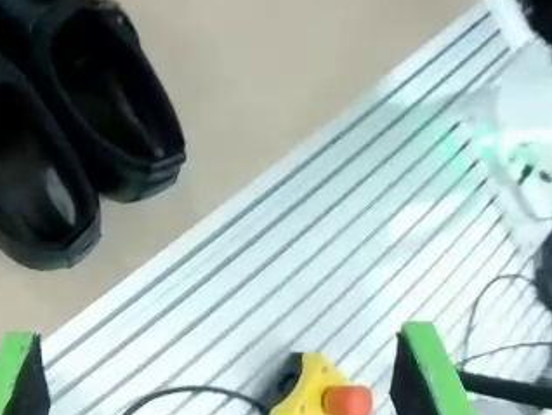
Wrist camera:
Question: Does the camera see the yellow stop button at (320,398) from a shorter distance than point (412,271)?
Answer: yes

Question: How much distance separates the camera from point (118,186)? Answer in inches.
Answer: 14.7in

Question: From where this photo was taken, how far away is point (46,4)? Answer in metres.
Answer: 0.341m

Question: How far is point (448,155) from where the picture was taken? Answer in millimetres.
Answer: 798mm

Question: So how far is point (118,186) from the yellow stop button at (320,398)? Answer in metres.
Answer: 0.347m

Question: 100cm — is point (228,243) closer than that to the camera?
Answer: yes

